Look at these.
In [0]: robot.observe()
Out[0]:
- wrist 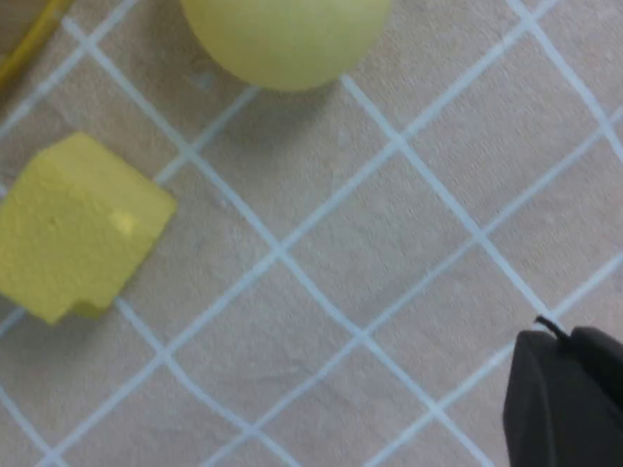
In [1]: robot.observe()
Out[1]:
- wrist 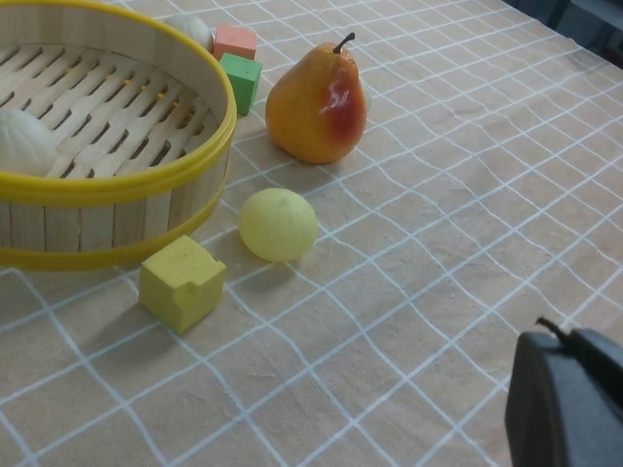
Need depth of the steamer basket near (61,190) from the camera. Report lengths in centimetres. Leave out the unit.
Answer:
35.0
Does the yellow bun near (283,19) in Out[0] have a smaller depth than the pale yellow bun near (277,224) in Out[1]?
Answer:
yep
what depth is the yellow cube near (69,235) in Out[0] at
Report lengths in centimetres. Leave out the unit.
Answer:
16.1
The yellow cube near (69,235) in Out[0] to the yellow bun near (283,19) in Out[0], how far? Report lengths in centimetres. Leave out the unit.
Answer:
7.5
